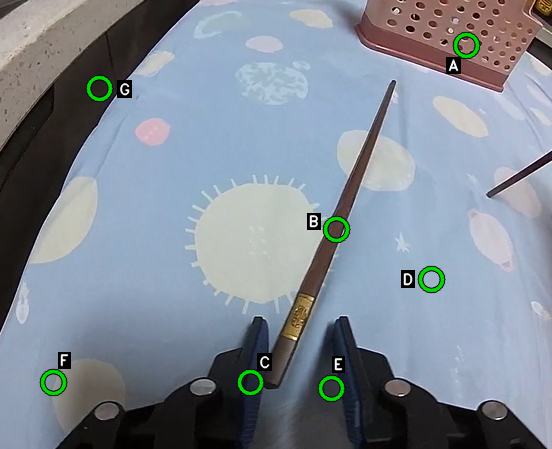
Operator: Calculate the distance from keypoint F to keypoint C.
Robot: 8.6 centimeters
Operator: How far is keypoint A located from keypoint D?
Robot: 26.1 centimeters
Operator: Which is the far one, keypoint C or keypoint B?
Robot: keypoint B
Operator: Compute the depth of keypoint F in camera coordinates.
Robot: 9.6 centimeters
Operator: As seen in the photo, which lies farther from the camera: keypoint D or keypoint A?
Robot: keypoint A
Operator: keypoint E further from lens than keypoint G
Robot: no
